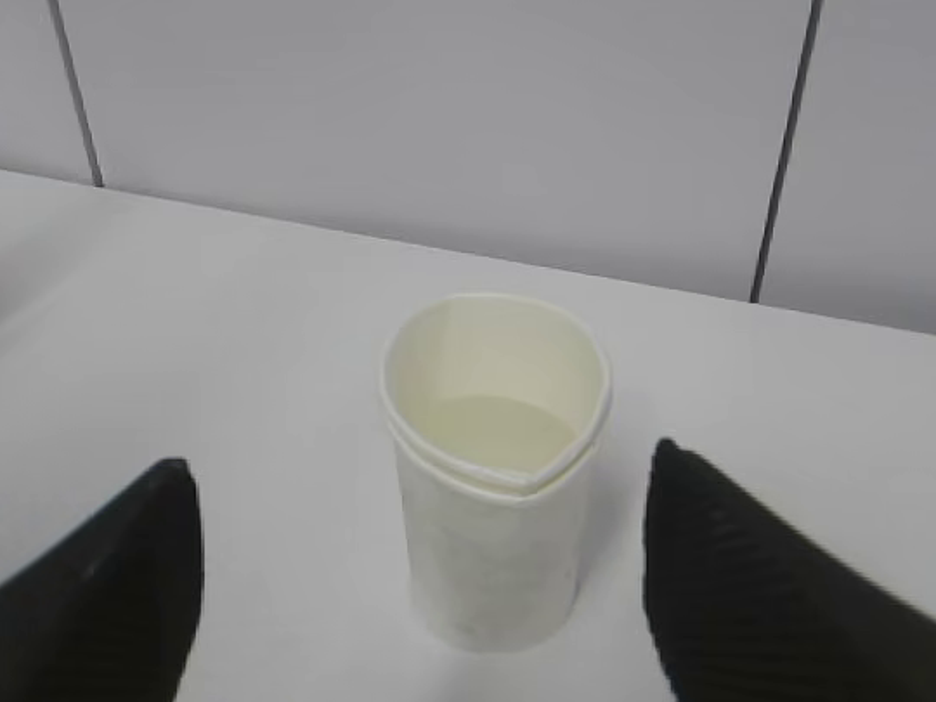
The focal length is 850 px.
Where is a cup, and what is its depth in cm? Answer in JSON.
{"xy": [494, 498], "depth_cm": 20.3}
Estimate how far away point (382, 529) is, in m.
0.303
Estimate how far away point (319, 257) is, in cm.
46.7
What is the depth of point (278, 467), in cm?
33.1
